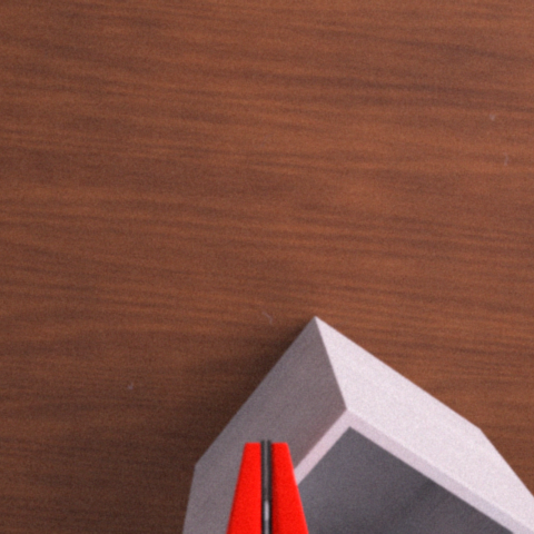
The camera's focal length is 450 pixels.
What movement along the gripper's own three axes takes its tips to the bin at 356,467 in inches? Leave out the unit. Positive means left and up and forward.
[-1.8, -2.5, 3.0]
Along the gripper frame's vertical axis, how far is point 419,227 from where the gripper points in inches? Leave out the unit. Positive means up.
2.1
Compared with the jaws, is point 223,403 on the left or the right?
left
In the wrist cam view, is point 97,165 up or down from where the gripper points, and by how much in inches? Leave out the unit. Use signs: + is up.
3.1
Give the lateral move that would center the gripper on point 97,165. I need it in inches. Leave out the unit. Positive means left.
2.7
